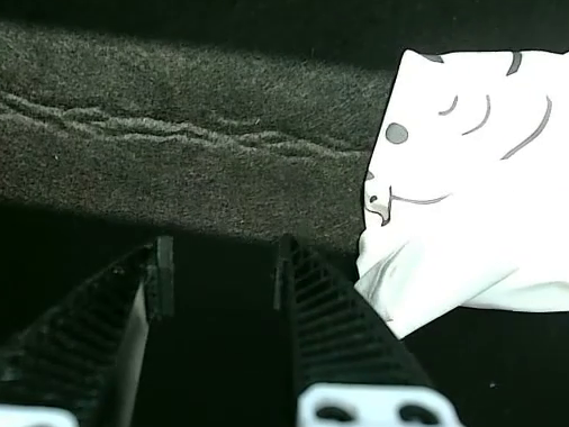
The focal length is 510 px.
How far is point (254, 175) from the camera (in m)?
0.24
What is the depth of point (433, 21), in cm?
23.0
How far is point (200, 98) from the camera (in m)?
0.23
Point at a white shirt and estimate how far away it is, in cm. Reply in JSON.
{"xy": [477, 214], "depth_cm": 24.9}
